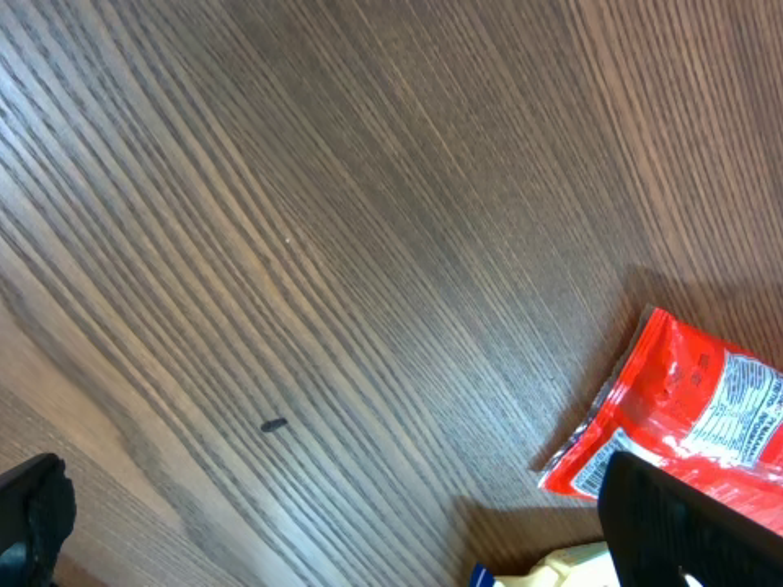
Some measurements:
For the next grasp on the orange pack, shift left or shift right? right
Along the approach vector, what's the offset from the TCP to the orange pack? 12.1 centimeters
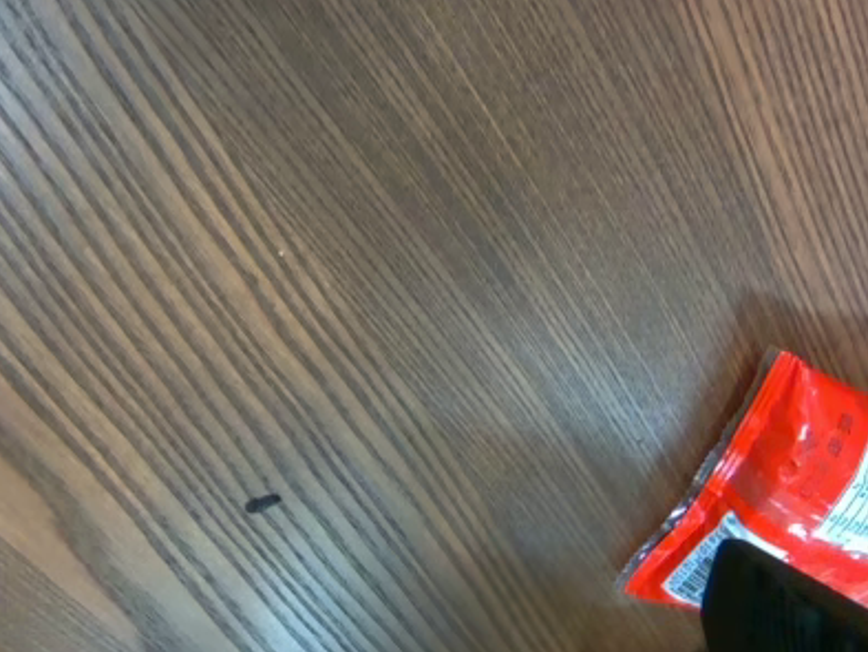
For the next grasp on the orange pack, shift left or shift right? right
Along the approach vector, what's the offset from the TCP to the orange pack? 12.1 centimeters
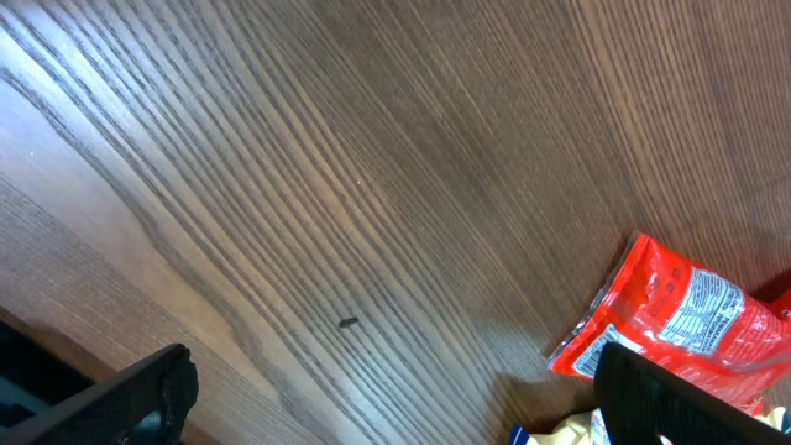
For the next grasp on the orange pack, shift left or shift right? right
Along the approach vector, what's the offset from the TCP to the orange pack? 12.1 centimeters
